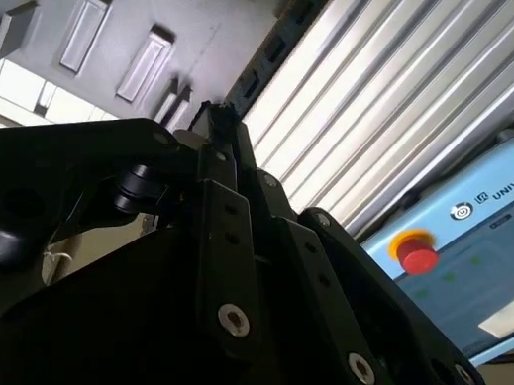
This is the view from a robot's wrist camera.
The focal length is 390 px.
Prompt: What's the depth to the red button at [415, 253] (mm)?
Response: It's about 309 millimetres away.

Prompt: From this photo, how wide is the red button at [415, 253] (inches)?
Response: It's about 1 inch across.

